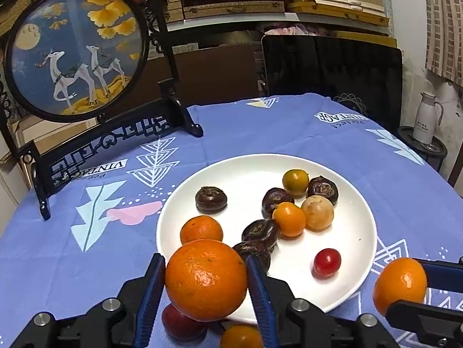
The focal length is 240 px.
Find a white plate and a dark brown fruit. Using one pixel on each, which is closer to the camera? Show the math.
White plate: pixel (247, 176), depth ≈ 34.8 cm
Dark brown fruit: pixel (211, 199), depth ≈ 30.1 cm
Depths: 30.1 < 34.8
Closer: dark brown fruit
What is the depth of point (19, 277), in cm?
27.4
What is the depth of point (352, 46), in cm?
89.3
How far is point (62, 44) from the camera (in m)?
0.318
